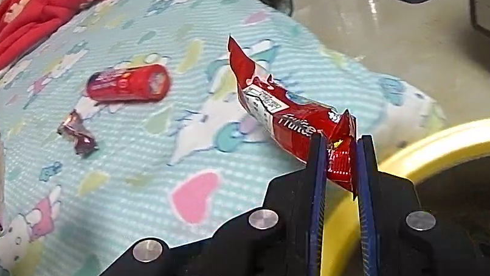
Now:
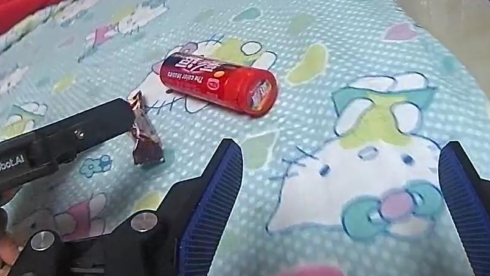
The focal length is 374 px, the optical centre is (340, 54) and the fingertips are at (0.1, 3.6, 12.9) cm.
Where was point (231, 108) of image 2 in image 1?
[139, 99]
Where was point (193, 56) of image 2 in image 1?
[108, 70]
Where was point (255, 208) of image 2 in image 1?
[162, 156]
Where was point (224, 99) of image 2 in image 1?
[133, 92]
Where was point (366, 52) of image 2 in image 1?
[230, 36]
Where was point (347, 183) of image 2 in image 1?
[217, 119]
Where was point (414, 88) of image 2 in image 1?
[263, 49]
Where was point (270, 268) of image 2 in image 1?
[171, 187]
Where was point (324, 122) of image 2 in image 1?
[203, 88]
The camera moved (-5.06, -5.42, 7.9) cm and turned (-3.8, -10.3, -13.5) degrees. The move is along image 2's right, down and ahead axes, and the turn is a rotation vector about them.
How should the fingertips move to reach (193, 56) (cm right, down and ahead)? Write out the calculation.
In image 1: (108, 70)
Lens distortion: too large to triangulate
Depth by eye ≈ 27.1 cm
Right of the camera ≈ -11.3 cm
Down from the camera ≈ 0.1 cm
Offset = (right, down, depth) - fingertips = (-11.3, 0.1, 27.1) - (0.1, 3.6, 12.9) = (-11.4, -3.5, 14.2) cm
Between the fingers? no
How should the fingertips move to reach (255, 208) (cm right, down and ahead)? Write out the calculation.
In image 1: (162, 156)
Lens distortion: noticeable, but triangulation still works here
Without the rotation = (162, 156) rotated by (3.8, 10.3, 13.5) degrees = (226, 91)
Shift in y = 91 - 208 = -117 px
Pixels from centre = 91 - 54 = 37 px
Depth = (focal length × move down - pixels from centre × move ahead) / shift = (374 × (-5.42) - 37 × 7.9) / (-117) = (-2027.08 - 292.3) / (-117) = -2319.38 / (-117) = 19.8 cm
Right of the camera ≈ -4.9 cm
Down from the camera ≈ 8.8 cm
Offset = (right, down, depth) - fingertips = (-4.9, 8.8, 19.8) - (0.1, 3.6, 12.9) = (-5.0, 5.2, 6.9) cm
Between the fingers? no
